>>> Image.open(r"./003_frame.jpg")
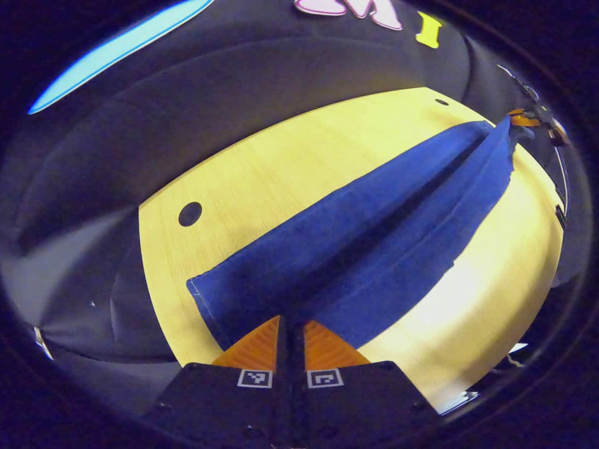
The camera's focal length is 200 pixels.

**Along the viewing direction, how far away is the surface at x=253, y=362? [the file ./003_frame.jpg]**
roughly 73 millimeters

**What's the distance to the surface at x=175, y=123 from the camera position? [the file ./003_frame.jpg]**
roughly 237 millimeters

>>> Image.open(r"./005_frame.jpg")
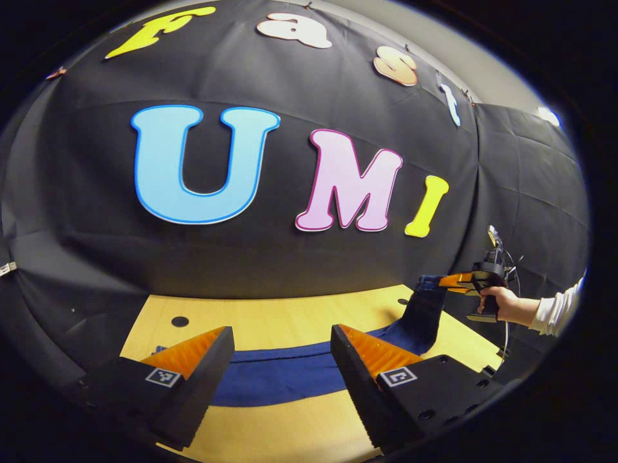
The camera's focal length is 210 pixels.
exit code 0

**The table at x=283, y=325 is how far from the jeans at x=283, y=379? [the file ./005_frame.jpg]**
roughly 213 millimeters

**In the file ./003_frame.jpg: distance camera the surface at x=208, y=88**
roughly 214 millimeters

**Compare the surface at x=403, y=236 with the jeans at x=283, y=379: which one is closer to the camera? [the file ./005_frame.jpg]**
the jeans at x=283, y=379

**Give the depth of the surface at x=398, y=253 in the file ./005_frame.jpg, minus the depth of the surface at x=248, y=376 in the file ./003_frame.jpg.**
704 millimeters

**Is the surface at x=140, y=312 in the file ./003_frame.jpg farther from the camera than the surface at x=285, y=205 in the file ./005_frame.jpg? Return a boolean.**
false

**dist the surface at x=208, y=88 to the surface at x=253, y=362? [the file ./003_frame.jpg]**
roughly 364 millimeters

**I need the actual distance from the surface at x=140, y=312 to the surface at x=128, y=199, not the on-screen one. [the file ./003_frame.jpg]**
roughly 282 millimeters

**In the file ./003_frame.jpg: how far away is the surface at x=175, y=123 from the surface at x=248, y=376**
roughly 362 millimeters

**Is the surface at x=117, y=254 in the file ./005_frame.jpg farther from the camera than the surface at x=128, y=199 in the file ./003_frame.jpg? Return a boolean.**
true

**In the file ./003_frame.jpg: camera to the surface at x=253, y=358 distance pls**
roughly 77 millimeters

